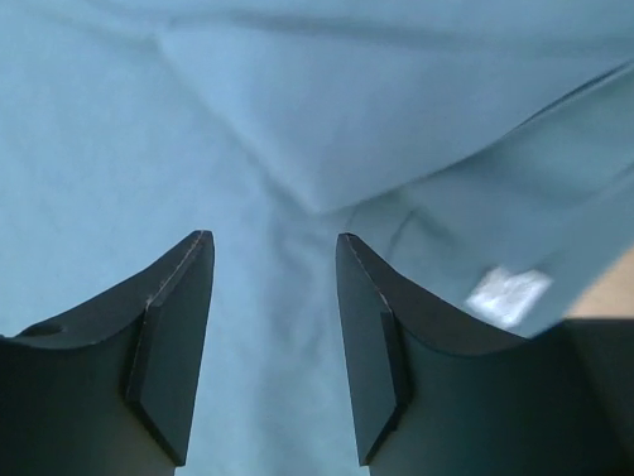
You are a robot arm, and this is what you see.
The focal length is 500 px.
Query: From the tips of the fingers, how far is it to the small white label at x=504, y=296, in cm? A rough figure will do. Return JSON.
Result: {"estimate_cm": 12}
